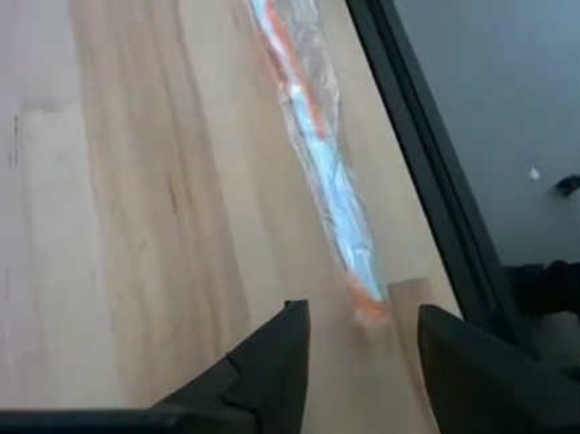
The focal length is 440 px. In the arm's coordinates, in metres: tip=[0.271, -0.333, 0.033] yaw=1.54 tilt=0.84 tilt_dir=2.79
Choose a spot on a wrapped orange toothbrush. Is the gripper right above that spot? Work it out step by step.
Wrapped orange toothbrush: pixel (319, 146)
Going straight down, the gripper lands at: (340, 336)
Gap right in the picture ≈ -0.008 m
Gap up in the picture ≈ 0.062 m
Picture right, in the arm's axes = (cos(yaw), sin(yaw)) = (cos(1.54), sin(1.54)) = (0.031, 1.000)
Picture up, in the arm's axes = (-sin(yaw), cos(yaw)) = (-1.000, 0.031)
Move = gap right × picture right + gap up × picture up = -0.008 × (0.031, 1.000) + 0.062 × (-1.000, 0.031) = (-0.062, -0.006) m
Target = tip + move = (0.271, -0.333) + (-0.062, -0.006) = (0.209, -0.339) m
Length of the move = √((-0.062)² + (-0.006)²) = 0.062 m
Lined up (within 0.02 m)? 0.062 ≥ 0.02, so no
